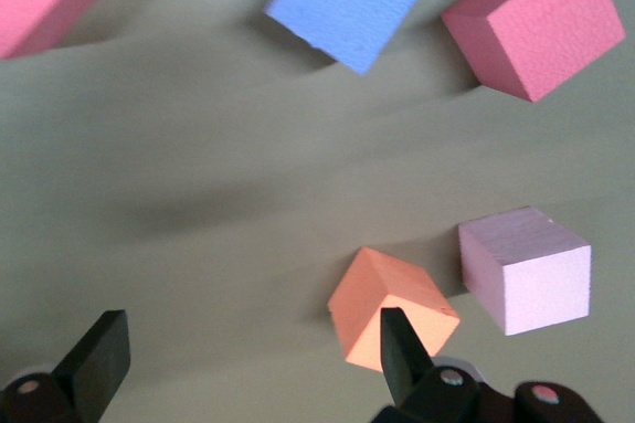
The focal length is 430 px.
To give the purple block at (526, 265) more sideways clearance from the orange block at (378, 279), which way should the purple block at (526, 265) be slid in the image, right or left?
[A] left
[B] right
[B]
If someone said the pink block at (540, 19) is to the right of the orange block at (378, 279) in this photo, would they be wrong?
[A] yes
[B] no
[B]
